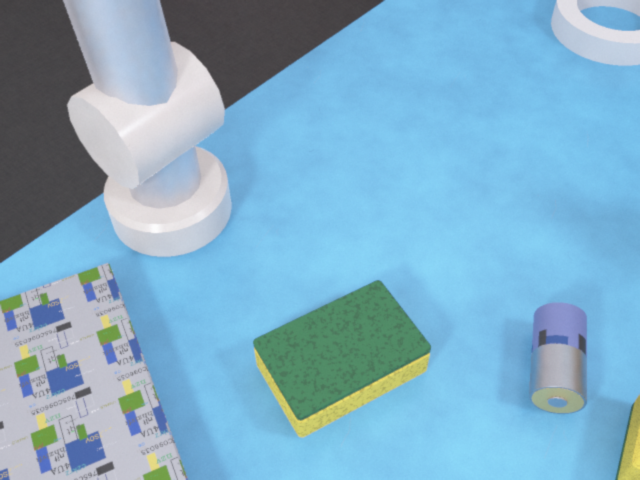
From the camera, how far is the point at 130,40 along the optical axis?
16.40 inches

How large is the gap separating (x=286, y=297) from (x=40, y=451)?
18.3 cm

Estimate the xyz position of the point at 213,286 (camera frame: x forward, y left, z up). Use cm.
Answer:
(51.6, 7.5, -3.3)

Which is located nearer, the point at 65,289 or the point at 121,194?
the point at 65,289

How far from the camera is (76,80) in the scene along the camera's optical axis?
73.82 inches

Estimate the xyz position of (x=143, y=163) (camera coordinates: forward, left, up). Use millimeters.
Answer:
(454, 109, 47)

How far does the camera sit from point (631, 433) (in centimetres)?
42.4

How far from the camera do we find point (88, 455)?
41.3 centimetres

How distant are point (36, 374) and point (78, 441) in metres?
0.06

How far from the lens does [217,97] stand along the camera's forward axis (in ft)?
1.57

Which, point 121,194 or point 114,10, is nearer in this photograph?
point 114,10

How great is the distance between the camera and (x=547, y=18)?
0.71 metres

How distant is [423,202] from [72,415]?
0.958 ft

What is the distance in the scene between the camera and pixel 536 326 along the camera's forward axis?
1.528 ft

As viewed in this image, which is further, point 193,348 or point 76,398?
point 193,348

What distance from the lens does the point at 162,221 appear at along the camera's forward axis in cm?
50.9

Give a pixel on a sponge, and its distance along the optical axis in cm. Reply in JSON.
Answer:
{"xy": [341, 357], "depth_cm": 44.5}

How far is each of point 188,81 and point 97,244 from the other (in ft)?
0.50
